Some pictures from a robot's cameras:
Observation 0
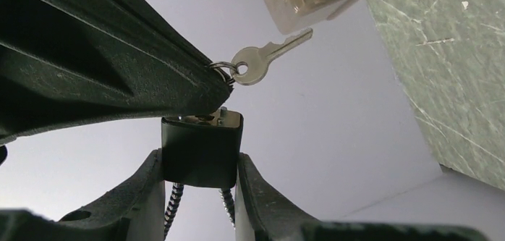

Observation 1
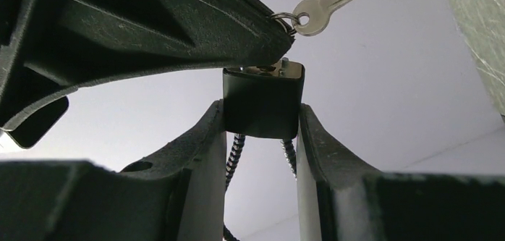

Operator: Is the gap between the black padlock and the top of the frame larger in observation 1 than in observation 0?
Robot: no
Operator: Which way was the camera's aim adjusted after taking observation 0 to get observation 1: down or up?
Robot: down
